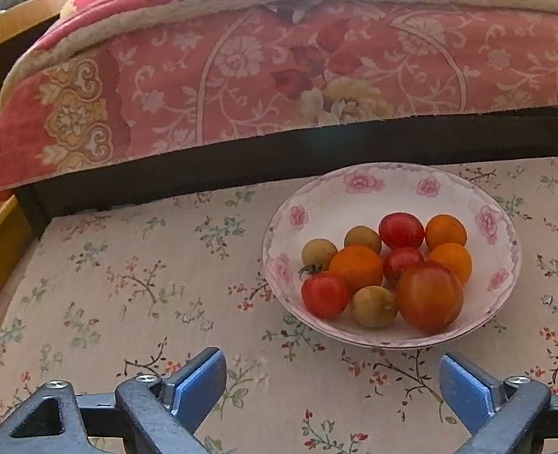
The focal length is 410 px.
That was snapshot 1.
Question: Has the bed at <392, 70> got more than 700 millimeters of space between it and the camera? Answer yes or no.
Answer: no

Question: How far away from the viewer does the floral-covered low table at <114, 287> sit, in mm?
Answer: The range from the camera to the floral-covered low table at <114, 287> is 328 millimeters.

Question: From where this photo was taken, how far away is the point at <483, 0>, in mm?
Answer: The image puts the point at <483, 0> at a depth of 311 millimeters.

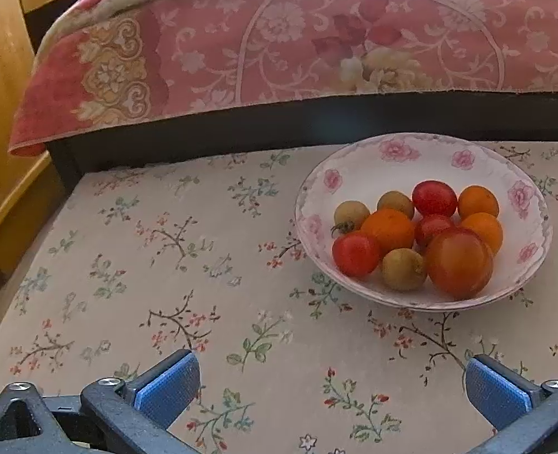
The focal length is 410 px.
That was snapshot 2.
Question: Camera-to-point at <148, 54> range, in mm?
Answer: The distance from the camera to the point at <148, 54> is 371 millimeters.

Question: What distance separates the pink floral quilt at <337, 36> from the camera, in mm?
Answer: From where the picture was taken, the pink floral quilt at <337, 36> is about 343 millimeters away.

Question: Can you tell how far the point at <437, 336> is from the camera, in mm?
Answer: The point at <437, 336> has a depth from the camera of 234 millimeters.

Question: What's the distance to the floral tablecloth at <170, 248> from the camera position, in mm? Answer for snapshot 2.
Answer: Measured from the camera, the floral tablecloth at <170, 248> is 327 millimeters away.

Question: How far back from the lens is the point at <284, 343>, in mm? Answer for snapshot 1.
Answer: Seen from the camera, the point at <284, 343> lies at a depth of 267 millimeters.

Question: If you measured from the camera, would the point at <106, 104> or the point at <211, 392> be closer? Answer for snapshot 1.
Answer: Of the point at <106, 104> and the point at <211, 392>, nearest the camera position is the point at <211, 392>.

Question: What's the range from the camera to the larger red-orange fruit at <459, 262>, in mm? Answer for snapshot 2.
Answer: From where the picture was taken, the larger red-orange fruit at <459, 262> is about 219 millimeters away.

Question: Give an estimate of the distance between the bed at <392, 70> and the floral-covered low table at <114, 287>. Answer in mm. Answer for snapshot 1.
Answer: From the bed at <392, 70> to the floral-covered low table at <114, 287> it is 306 millimeters.

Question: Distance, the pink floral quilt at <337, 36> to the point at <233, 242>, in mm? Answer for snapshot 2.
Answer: Measured point to point, the pink floral quilt at <337, 36> and the point at <233, 242> are 201 millimeters apart.

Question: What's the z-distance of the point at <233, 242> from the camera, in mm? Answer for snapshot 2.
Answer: The distance from the camera to the point at <233, 242> is 322 millimeters.

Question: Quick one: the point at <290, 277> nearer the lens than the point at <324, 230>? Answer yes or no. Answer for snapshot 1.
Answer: yes

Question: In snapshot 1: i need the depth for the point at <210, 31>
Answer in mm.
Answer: The distance from the camera to the point at <210, 31> is 344 millimeters.

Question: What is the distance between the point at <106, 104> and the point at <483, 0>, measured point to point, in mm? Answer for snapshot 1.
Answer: The point at <106, 104> and the point at <483, 0> are 368 millimeters apart.

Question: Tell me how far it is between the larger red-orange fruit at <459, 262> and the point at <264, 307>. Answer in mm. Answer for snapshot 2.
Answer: The larger red-orange fruit at <459, 262> and the point at <264, 307> sit about 128 millimeters from each other.

